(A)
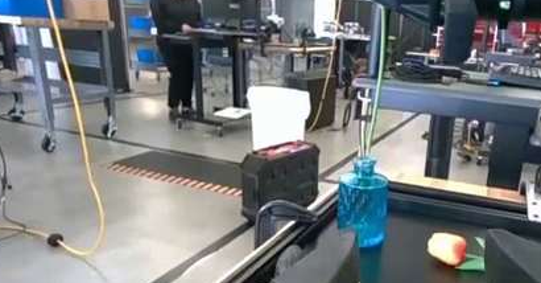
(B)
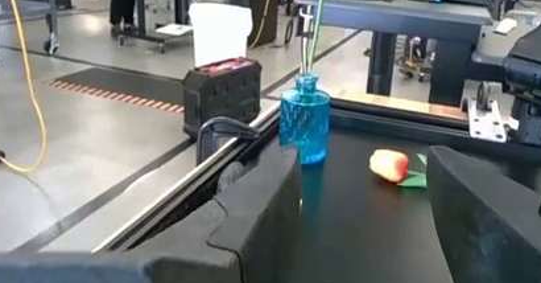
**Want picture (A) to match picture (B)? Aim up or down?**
down

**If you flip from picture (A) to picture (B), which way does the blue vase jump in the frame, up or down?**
up

